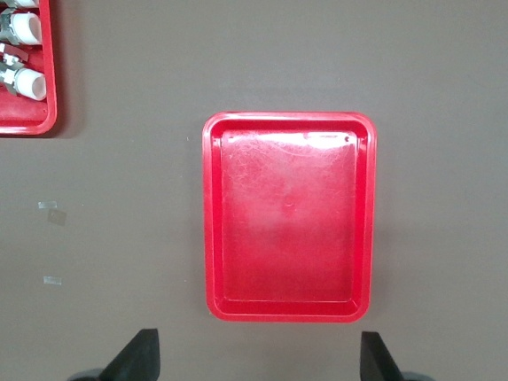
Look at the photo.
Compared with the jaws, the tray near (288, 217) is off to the right.
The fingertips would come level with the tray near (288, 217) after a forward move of 40 cm.
